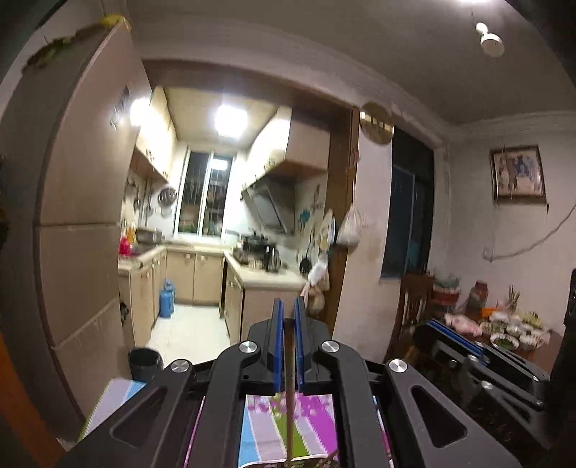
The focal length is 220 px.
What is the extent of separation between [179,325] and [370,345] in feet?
6.53

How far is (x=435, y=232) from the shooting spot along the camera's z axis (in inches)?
77.41

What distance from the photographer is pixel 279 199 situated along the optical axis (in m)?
2.22

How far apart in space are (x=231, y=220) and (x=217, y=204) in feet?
1.16

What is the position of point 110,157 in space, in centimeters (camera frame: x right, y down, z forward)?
(-70.8, -35.2, 62.5)

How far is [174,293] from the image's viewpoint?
2.68m

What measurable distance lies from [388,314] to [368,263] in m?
0.57

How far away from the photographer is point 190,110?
1.96 meters

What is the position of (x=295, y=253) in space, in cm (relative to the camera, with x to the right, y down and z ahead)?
(8.2, 8.1, 216.2)

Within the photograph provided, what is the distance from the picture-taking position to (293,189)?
7.451 feet

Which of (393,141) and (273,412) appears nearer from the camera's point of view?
(273,412)

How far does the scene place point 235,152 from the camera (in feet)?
10.67

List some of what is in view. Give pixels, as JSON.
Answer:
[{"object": "black bin", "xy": [144, 364]}, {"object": "thin brown chopstick", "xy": [289, 396]}]

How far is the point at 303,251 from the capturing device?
1.98 m

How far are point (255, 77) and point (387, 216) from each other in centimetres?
136.0

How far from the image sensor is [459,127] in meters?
1.62

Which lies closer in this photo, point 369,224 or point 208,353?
point 369,224

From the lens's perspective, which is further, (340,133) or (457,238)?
(457,238)
